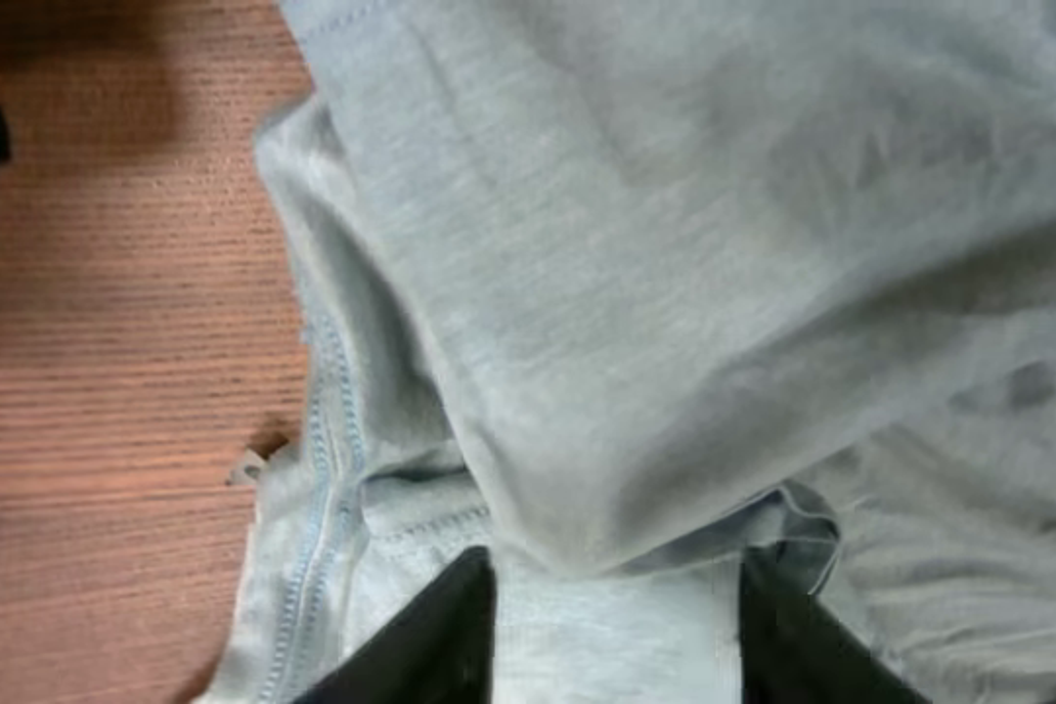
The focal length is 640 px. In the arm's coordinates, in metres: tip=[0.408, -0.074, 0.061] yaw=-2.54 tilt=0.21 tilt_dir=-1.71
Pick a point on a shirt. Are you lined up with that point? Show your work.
Shirt: at (777, 235)
Spot straight below the gripper: (581, 417)
Offset right in the picture ≈ 0.046 m
Offset up in the picture ≈ 0.042 m
Picture right, in the arm's axes = (cos(yaw), sin(yaw)) = (cos(-2.54), sin(-2.54)) = (-0.824, -0.566)
Picture up, in the arm's axes = (-sin(yaw), cos(yaw)) = (0.566, -0.824)
Move = offset right × picture right + offset up × picture up = 0.046 × (-0.824, -0.566) + 0.042 × (0.566, -0.824) = (-0.014, -0.061) m
New position = tip + move = (0.408, -0.074) + (-0.014, -0.061) = (0.394, -0.135) m
Length of the move = √((-0.014)² + (-0.061)²) = 0.063 m
Lined up (within 0.02 m)? 0.063 ≥ 0.02, so no
